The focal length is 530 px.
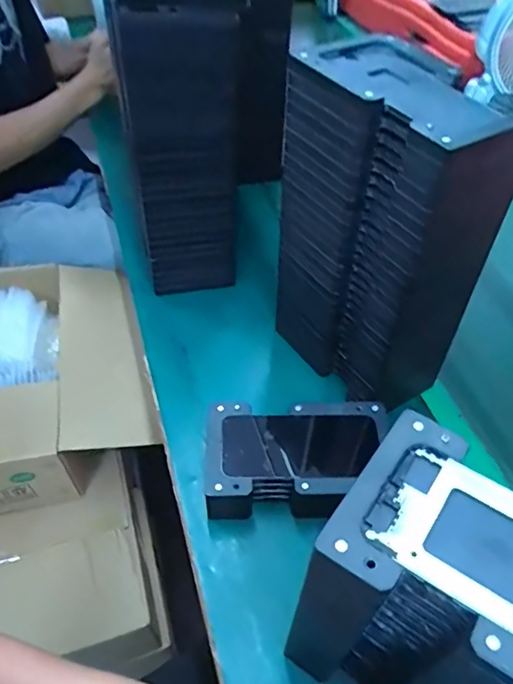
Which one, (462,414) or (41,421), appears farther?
(41,421)

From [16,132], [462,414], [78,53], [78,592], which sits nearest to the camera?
[462,414]

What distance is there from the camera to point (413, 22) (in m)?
1.416

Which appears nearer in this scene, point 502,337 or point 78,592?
point 502,337

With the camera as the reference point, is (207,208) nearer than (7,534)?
Yes

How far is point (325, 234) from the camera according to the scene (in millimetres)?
527

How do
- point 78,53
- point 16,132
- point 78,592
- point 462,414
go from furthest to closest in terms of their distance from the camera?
point 78,53, point 16,132, point 78,592, point 462,414

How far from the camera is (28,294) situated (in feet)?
3.294

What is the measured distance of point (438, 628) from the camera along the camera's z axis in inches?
10.60

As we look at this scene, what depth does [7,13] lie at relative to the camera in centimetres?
122.8

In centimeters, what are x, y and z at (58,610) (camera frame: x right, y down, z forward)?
(-28.5, 38.9, 72.4)

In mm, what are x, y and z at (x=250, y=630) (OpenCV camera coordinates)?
(-5, 257, 435)

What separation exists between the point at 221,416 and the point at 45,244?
2.490 feet

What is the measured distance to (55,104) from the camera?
1.112 m

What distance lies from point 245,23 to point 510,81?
2.871 ft

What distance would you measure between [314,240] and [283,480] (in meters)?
0.242

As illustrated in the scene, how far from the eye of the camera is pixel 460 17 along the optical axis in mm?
1356

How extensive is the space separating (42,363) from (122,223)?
0.884 feet

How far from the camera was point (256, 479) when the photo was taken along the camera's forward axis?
495 millimetres

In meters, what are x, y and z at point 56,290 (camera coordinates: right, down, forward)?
(-0.378, -0.088, 1.051)

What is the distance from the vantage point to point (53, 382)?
855mm

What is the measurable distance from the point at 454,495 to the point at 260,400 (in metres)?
0.363

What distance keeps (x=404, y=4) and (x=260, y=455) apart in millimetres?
1391
